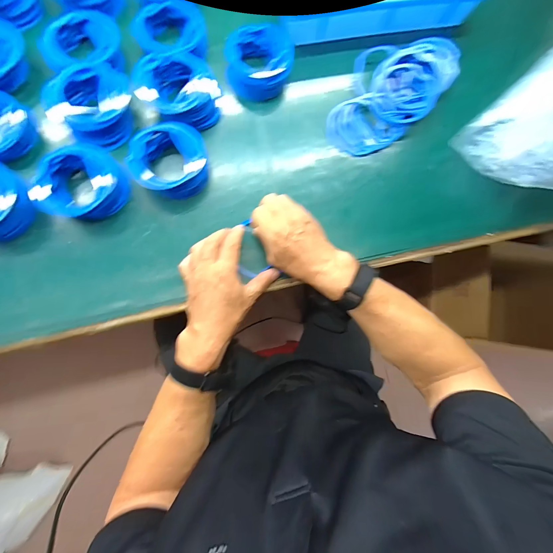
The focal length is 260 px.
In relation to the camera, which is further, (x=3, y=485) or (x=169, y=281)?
(x=3, y=485)

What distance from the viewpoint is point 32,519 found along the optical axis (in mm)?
892

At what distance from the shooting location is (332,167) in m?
0.429

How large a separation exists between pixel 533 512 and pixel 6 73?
760 mm

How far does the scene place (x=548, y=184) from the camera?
1.311 feet

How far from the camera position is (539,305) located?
1.155 meters

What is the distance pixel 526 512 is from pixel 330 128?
485 mm

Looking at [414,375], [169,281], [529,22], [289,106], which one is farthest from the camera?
[529,22]

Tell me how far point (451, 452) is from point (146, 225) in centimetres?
44.2

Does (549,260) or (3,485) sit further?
(549,260)

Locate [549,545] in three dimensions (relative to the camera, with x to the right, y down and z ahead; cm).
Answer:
(16.7, 16.4, 15.9)

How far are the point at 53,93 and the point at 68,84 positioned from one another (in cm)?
2.7

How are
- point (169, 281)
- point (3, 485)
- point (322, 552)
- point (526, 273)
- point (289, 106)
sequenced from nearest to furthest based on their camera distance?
1. point (322, 552)
2. point (169, 281)
3. point (289, 106)
4. point (3, 485)
5. point (526, 273)

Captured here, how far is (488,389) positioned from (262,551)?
0.871 feet

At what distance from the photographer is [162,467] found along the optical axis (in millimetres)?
289

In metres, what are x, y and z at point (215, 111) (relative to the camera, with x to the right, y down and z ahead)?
(-0.097, -0.261, 0.414)

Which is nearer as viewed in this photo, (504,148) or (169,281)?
(169,281)

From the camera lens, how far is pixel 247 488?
22.9 centimetres

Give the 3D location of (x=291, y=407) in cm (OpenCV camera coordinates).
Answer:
(2.2, 18.2, 36.4)

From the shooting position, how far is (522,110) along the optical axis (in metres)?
0.409

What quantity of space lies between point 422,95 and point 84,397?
179.5cm

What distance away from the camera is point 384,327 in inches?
13.24

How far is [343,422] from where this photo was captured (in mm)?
337
